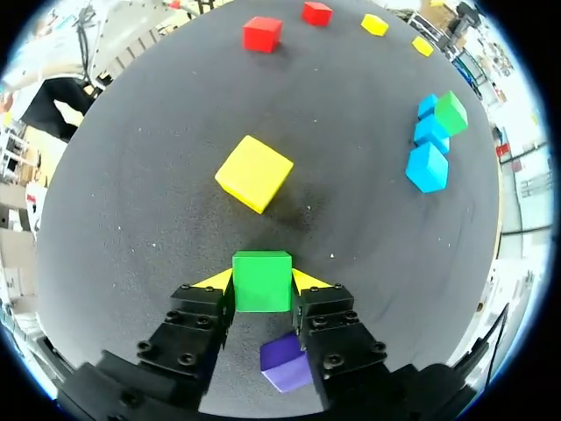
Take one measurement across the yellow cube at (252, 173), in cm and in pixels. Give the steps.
True span ~ 3.1 cm
Edge pixels: (229, 157), (278, 190)
Span in the image = sqrt((278 - 229)**2 + (190 - 157)**2) = 59 px
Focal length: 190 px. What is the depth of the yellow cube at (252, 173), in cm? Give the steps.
Depth = focal length * true span / span in the image = 190 * 3.1 / 59 = 10.0 cm
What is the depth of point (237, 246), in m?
0.12
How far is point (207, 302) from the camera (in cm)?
6.4
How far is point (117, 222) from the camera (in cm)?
11.3
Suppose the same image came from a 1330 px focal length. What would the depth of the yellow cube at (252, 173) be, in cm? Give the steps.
Depth = focal length * true span / span in the image = 1330 * 3.1 / 59 = 69.9 cm
